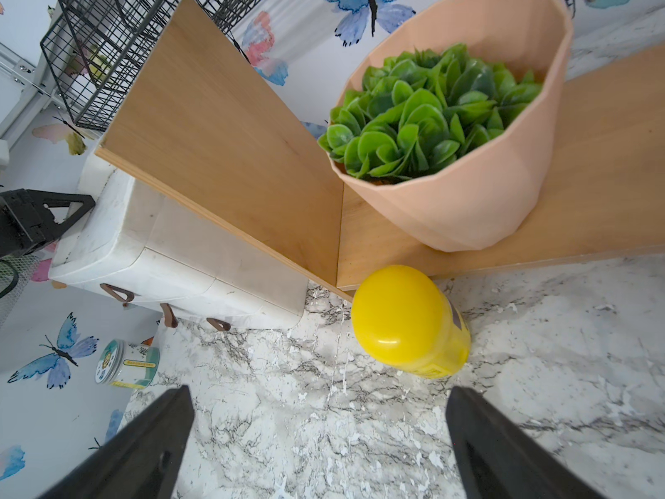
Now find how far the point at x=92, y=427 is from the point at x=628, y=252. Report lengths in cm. I get 89.6cm.
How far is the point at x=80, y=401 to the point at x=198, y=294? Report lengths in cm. That's roughly 53.9cm.
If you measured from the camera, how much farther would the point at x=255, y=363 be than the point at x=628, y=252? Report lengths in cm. Approximately 23.0cm.
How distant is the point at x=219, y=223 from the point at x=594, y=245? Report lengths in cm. Roughly 25.9cm in a straight line.
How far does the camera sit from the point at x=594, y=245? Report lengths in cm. The camera is 20.0cm from the point at x=594, y=245.
